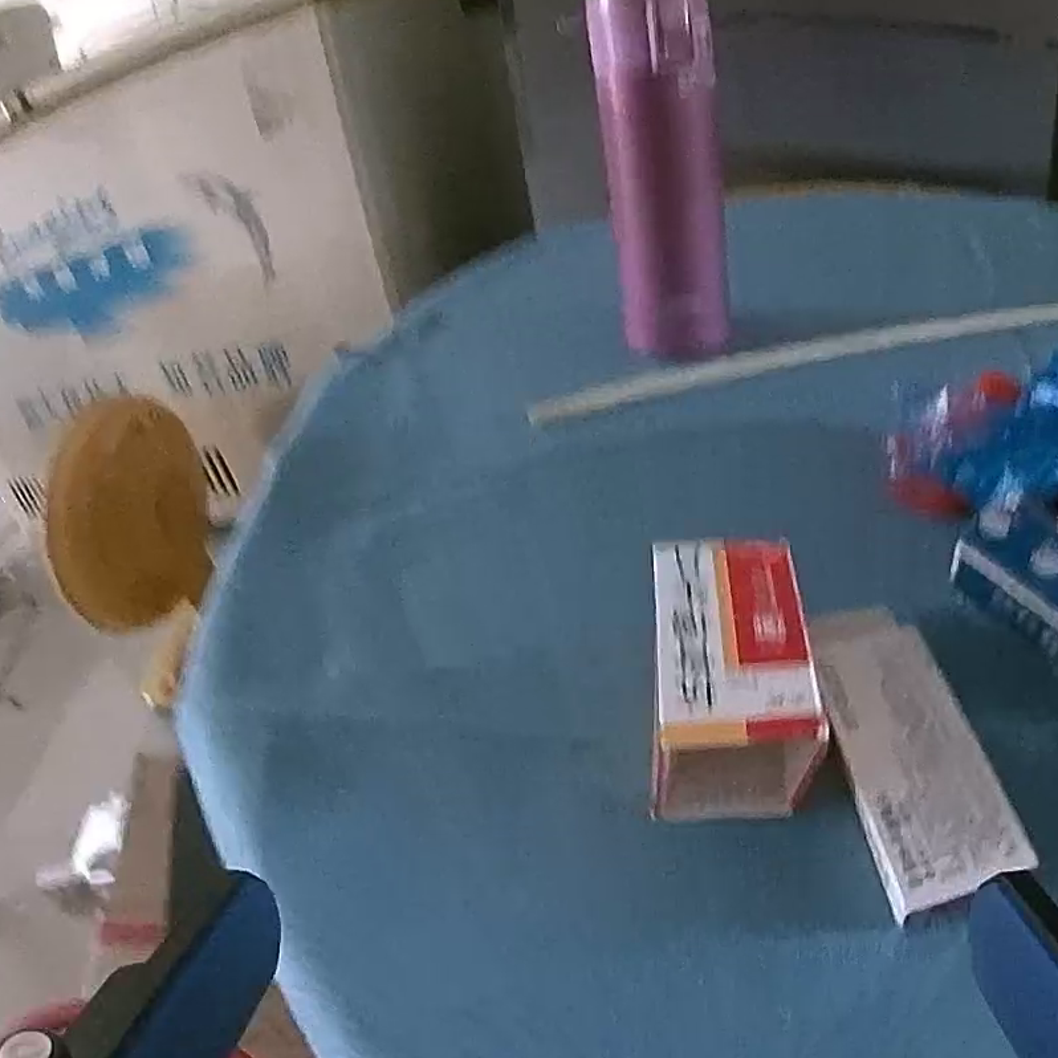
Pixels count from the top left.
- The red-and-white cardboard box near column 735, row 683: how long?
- 9.2 cm
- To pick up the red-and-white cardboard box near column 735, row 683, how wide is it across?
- 4.8 cm
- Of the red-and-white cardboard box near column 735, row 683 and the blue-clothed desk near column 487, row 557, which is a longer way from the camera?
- The blue-clothed desk
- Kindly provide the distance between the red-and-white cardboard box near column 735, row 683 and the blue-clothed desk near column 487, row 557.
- 15.6 cm
